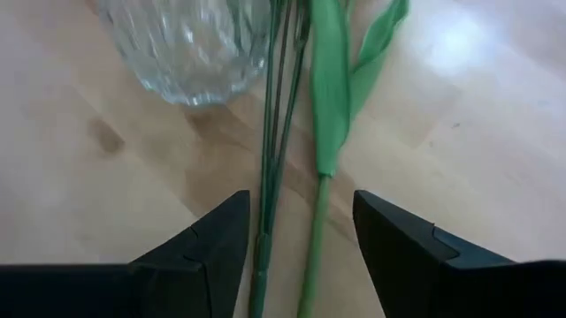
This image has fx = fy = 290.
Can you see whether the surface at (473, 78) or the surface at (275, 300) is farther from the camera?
surface at (473, 78)
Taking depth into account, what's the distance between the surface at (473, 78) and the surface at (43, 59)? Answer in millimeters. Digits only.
215
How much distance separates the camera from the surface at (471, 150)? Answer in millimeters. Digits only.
133
